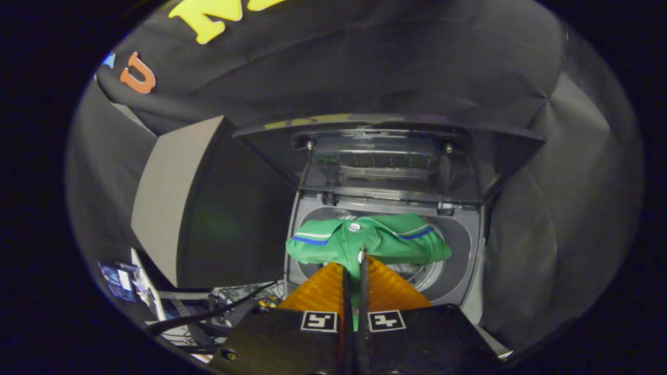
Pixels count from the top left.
Looking at this photo, what's the depth of pixel (318, 215)? (in cm) A rough figure will do. Write numbers in words.
forty centimetres
How far does pixel (510, 165) sit from pixel (209, 202)? (in cm) A rough figure will do. Write numbers in words.
forty-one centimetres
What's the spatial distance between pixel (349, 200) and pixel (459, 68)? (in cm) A rough figure will do. Write numbers in words.
fifty-six centimetres
